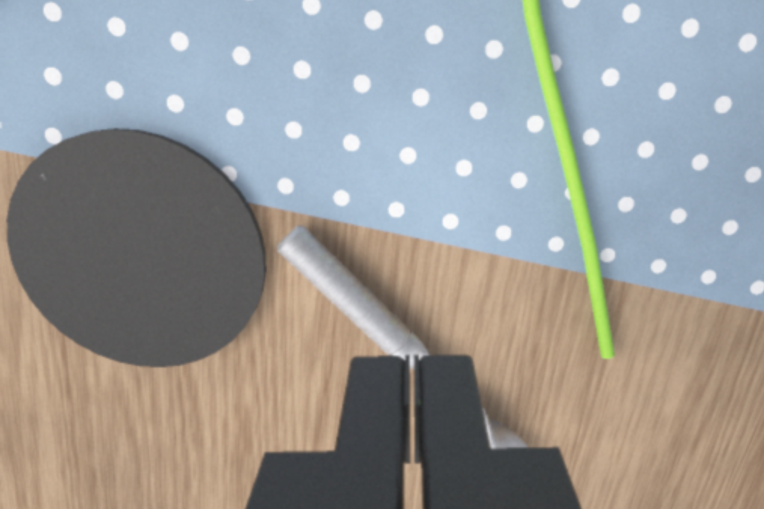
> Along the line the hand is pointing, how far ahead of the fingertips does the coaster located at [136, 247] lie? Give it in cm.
7.2 centimetres
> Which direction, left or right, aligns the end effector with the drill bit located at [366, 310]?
Left
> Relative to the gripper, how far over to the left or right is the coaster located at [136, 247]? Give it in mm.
Left by 98 millimetres
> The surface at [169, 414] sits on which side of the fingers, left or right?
Left
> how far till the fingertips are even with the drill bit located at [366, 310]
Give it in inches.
2.5 inches
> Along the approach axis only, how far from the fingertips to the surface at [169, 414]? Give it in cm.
7.6 centimetres
